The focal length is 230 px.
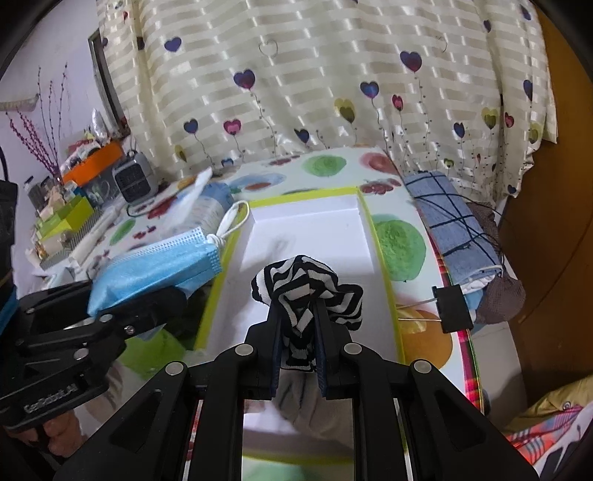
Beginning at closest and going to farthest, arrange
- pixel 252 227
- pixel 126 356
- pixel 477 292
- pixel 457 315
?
pixel 126 356 → pixel 457 315 → pixel 252 227 → pixel 477 292

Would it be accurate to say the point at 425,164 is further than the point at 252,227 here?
Yes

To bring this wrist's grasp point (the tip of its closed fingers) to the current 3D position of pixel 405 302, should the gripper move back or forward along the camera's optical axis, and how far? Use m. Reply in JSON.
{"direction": "forward", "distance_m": 0.057}

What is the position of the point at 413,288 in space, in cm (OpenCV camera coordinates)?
(11.2, 3.9, 19.4)

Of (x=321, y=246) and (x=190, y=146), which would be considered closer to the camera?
(x=321, y=246)

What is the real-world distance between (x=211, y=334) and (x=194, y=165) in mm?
608

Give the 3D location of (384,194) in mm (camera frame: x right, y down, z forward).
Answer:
(128, -77, 305)

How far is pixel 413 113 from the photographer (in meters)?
0.492

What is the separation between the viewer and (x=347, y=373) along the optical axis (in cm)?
6.9

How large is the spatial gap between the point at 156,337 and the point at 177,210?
14.6cm

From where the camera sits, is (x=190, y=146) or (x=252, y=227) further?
(x=190, y=146)

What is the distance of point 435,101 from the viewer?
1.455 feet

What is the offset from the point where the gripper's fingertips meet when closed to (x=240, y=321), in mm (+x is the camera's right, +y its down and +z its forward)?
(-53, 33, 77)

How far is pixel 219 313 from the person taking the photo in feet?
0.648

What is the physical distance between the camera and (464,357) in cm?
13.1

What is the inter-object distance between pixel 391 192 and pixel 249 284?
23.4cm

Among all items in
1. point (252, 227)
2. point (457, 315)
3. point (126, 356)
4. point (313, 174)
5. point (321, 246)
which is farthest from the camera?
point (313, 174)

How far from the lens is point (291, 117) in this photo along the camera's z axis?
1.790 ft

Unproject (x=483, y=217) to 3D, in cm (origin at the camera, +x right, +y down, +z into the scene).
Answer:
(53.5, -8.7, 47.8)

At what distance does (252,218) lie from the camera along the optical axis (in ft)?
1.010

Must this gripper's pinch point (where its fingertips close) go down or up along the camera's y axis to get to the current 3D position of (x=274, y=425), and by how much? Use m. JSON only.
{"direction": "down", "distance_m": 0.093}

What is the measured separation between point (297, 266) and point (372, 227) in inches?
4.90

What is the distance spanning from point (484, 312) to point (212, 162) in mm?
867

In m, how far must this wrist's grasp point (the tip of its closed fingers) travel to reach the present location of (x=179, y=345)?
0.120

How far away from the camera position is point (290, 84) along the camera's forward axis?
1.551ft

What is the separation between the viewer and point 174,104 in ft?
1.603

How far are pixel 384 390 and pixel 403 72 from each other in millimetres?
675
